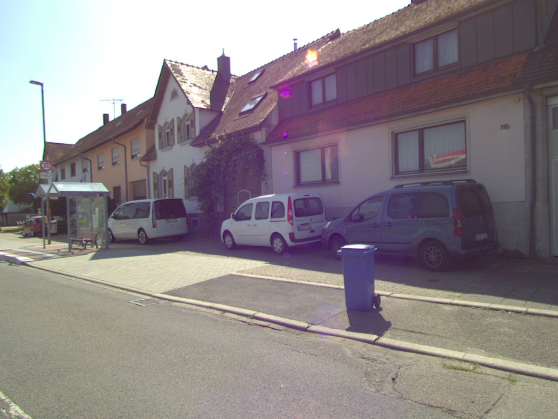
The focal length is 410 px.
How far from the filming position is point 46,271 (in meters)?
11.8

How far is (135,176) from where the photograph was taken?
27.5m

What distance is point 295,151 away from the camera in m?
15.3

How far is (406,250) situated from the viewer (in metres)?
9.02

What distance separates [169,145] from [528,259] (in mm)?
19598

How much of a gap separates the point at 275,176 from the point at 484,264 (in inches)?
356

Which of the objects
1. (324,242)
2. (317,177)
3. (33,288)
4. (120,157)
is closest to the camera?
(33,288)

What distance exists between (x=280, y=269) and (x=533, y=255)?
18.5ft

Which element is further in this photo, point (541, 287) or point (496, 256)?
point (496, 256)

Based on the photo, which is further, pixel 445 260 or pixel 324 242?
pixel 324 242

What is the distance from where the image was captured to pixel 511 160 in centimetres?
946

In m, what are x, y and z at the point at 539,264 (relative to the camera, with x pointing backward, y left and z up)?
(-8.00, -5.16, -1.07)

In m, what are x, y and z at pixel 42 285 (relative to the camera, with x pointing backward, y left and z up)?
(-9.17, 5.32, -1.66)

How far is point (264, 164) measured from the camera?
16.6m

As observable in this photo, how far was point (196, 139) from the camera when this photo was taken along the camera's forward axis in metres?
20.2

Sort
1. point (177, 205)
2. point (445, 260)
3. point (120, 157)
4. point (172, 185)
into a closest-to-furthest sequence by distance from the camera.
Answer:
point (445, 260), point (177, 205), point (172, 185), point (120, 157)

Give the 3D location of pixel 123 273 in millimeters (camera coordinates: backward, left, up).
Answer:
(-10287, 3929, -1577)

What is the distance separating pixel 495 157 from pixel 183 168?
53.1ft

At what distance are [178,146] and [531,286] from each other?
19185 mm

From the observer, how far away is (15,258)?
48.0 ft

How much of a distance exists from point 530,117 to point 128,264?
11003mm

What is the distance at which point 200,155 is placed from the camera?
2066 centimetres

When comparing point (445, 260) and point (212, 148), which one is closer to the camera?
point (445, 260)
